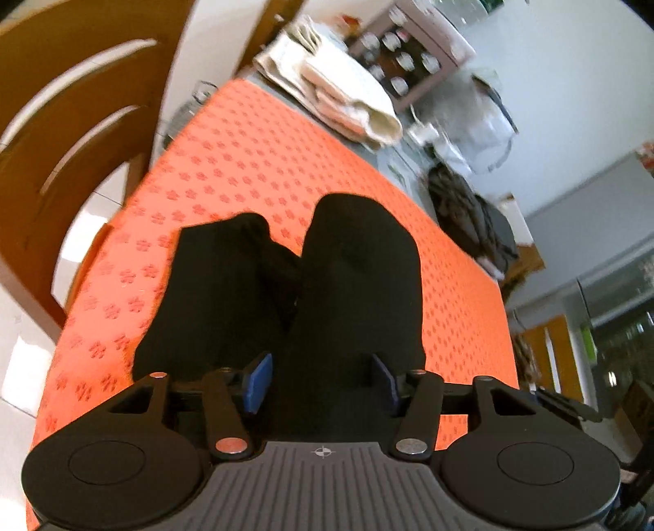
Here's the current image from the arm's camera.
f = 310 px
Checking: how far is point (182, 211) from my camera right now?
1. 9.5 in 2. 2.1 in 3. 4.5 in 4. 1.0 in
1.
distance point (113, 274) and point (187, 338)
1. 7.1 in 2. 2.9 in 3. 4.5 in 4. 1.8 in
2.
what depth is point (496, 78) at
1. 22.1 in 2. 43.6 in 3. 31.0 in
3.
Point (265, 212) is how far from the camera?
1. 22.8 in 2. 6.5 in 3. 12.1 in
3.
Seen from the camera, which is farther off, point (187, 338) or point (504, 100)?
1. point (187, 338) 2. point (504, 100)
2.
